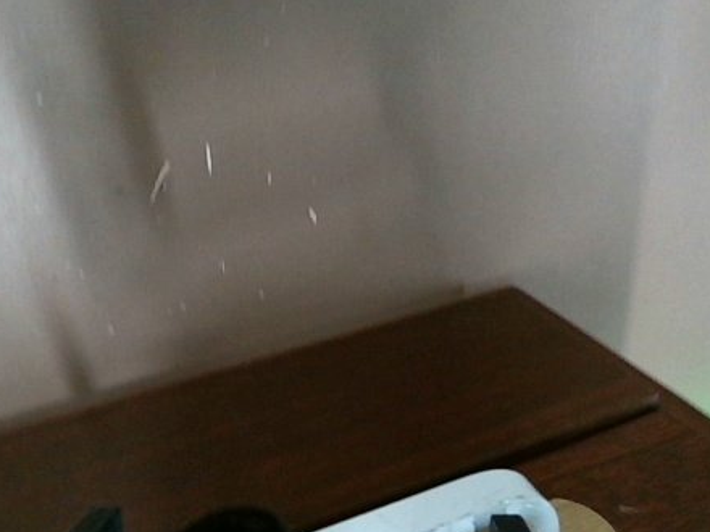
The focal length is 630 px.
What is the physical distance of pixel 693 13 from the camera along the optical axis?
0.311m

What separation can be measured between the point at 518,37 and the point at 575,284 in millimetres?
137

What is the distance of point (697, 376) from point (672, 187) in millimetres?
149

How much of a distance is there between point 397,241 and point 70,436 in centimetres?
16.6

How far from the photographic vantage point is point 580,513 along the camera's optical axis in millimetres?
181

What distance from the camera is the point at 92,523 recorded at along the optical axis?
0.456 feet

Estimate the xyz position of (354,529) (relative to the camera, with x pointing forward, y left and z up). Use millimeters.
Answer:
(154, 0, -67)

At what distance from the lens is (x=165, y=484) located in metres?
0.212

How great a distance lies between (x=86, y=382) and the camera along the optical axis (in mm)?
263

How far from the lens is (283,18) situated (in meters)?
0.243

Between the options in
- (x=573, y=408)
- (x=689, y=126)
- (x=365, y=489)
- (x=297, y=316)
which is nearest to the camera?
(x=365, y=489)

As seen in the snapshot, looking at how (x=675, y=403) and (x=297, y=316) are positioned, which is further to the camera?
(x=297, y=316)

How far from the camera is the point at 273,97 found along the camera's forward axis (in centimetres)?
25.2

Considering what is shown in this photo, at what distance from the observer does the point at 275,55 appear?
24.7 cm

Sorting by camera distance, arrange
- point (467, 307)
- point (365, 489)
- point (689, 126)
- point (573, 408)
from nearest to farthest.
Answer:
1. point (365, 489)
2. point (573, 408)
3. point (467, 307)
4. point (689, 126)

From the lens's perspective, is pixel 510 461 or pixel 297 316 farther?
pixel 297 316

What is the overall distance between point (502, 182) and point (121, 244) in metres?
0.177

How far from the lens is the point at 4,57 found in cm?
21.4

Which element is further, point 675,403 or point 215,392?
point 215,392

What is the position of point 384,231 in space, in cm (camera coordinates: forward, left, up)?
(29.3, -1.4, 1.6)

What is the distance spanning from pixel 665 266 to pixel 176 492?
301 mm

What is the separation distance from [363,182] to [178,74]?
89 mm

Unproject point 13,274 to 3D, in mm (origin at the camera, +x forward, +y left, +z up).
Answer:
(239, 133, -3)
